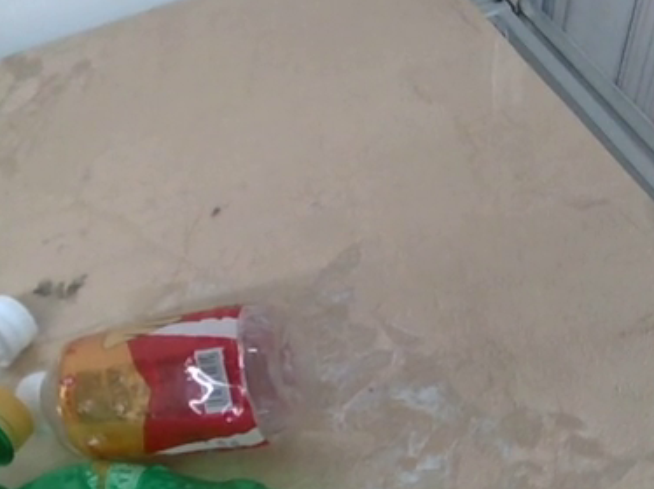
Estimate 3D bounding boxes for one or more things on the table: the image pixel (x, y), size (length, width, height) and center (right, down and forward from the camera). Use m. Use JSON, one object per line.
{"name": "bottle with red label", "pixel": [217, 378], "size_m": [0.124, 0.045, 0.070], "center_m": [-0.074, 0.068, 0.286]}

